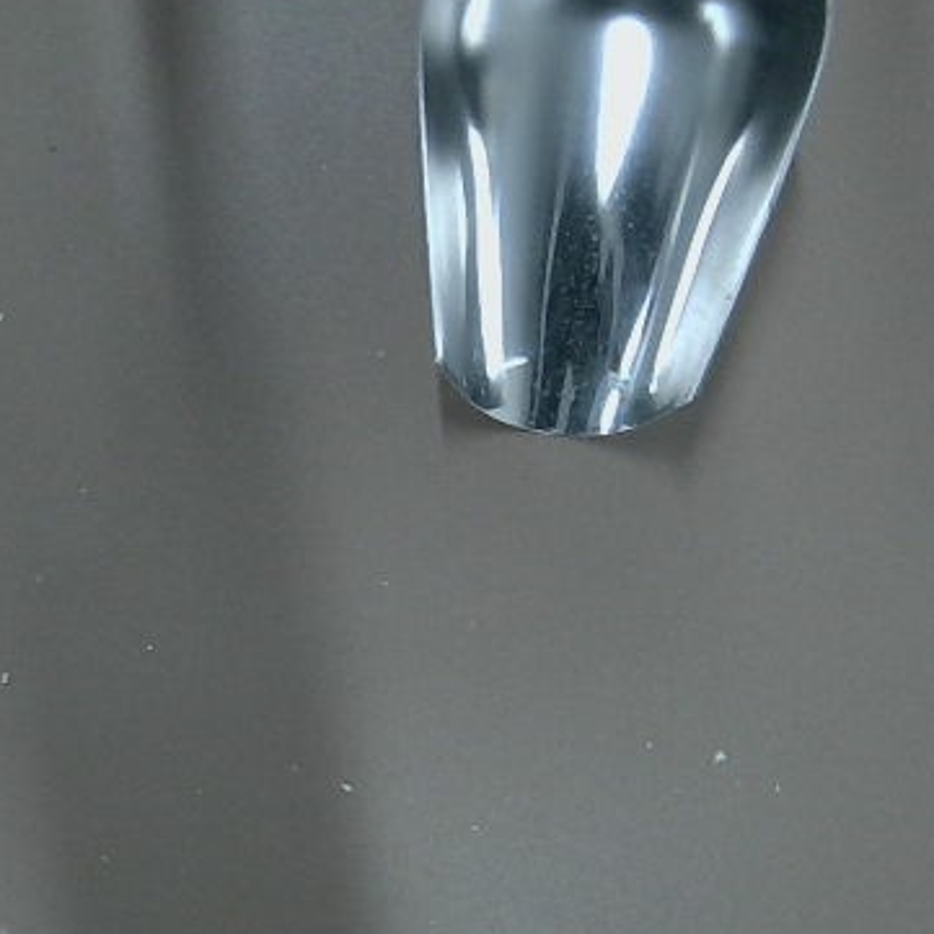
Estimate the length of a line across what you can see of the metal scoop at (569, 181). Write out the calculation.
True span ≈ 8.6 cm
Edge pixels: (428, 181), (780, 181)
Span in pixels = 780 - 428 = 352 px
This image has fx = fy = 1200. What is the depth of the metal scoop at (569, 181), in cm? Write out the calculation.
Distance = focal length × true span / span in pixels = 1200 × 8.6 / 352 = 29.3 cm
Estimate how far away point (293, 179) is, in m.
0.33
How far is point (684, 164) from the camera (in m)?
0.30
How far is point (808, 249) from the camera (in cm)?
31.8
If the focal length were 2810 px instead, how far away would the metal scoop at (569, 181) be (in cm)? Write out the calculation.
Distance = focal length × true span / span in pixels = 2810 × 8.6 / 352 = 68.7 cm
